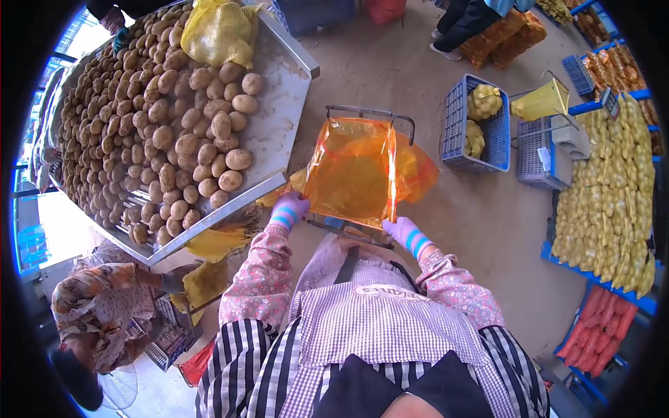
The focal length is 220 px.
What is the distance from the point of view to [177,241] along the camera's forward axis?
45.1 cm

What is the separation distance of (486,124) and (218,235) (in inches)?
62.02

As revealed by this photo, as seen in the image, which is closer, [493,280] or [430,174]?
[430,174]

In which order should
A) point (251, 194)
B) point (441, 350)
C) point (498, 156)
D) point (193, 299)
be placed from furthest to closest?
1. point (498, 156)
2. point (193, 299)
3. point (251, 194)
4. point (441, 350)

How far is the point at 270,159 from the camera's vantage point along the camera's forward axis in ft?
1.624

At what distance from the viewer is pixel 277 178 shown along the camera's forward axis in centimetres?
45.2

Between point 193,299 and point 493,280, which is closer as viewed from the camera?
point 193,299

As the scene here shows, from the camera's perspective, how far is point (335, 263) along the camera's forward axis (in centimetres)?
54.9

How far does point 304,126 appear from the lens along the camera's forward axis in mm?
1205

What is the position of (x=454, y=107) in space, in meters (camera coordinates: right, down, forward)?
(0.648, -0.600, 1.025)

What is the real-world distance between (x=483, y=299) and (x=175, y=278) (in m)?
0.951

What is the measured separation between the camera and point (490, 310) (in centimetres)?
28.2

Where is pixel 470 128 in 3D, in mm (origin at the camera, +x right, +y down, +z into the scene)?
(756, -483, 1039)

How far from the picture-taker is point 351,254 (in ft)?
1.814

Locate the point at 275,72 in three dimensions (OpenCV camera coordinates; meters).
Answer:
(-0.171, -0.351, 0.449)

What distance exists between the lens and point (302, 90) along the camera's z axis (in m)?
0.459

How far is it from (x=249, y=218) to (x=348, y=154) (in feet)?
1.333

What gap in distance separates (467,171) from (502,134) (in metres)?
0.342

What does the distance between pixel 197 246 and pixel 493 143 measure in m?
1.613

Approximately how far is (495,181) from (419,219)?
2.257 ft

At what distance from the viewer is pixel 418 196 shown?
28.38 inches

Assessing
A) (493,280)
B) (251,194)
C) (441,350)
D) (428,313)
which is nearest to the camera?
(441,350)

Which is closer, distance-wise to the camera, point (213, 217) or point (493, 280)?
point (213, 217)
